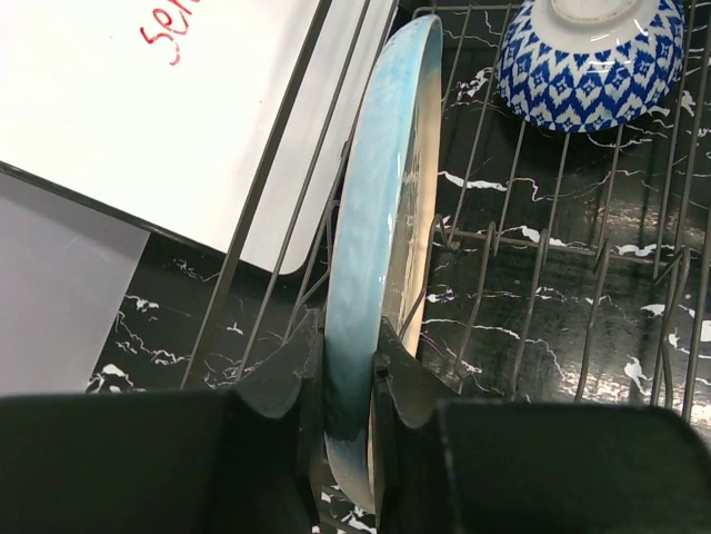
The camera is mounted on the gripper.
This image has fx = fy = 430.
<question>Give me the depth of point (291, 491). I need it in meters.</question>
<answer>0.063 metres</answer>
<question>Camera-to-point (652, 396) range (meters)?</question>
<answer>0.252 metres</answer>
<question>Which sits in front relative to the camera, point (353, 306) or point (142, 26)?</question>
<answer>Point (353, 306)</answer>
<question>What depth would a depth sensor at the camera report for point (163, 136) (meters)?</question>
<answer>0.272 metres</answer>
